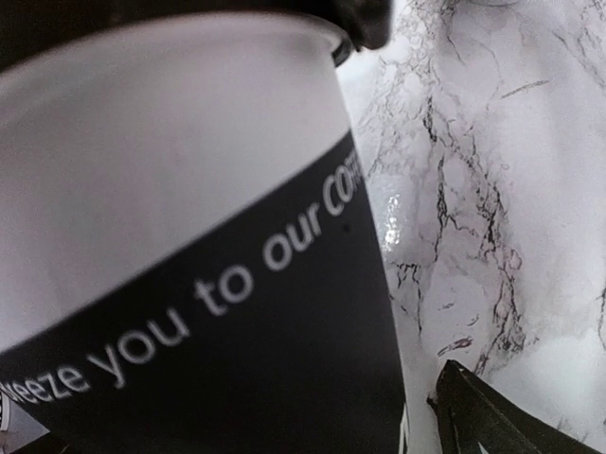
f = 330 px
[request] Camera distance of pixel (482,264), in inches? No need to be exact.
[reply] Approximately 4 inches.
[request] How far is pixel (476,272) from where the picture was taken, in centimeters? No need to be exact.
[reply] Approximately 11 centimeters.
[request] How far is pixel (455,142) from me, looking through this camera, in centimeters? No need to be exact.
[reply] Approximately 13 centimeters.
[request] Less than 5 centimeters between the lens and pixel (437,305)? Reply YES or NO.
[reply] NO.
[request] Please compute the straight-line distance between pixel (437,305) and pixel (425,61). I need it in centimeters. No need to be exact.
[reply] Approximately 14 centimeters.
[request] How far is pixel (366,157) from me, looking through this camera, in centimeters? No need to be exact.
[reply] Approximately 16 centimeters.
